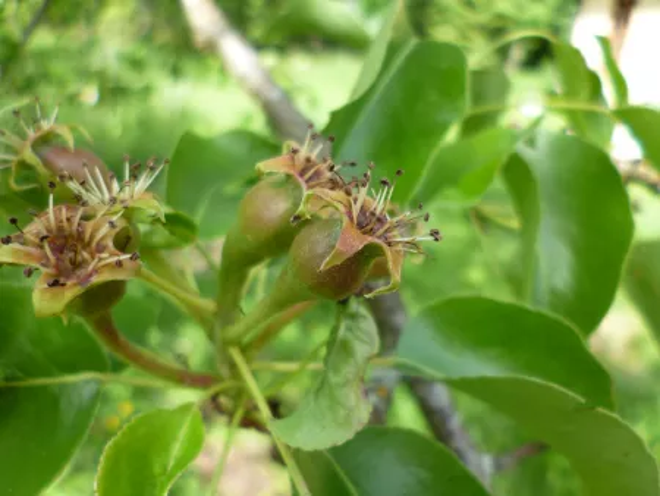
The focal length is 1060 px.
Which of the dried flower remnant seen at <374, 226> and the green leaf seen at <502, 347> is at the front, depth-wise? dried flower remnant
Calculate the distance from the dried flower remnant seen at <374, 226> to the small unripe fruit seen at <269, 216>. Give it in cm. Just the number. 1.8
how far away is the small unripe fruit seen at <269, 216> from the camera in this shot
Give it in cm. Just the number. 16.3
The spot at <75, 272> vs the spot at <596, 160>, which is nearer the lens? spot at <75, 272>
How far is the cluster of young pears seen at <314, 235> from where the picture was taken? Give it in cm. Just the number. 15.3
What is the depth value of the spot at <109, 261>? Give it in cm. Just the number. 15.0
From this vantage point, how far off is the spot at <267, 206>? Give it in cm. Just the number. 16.3
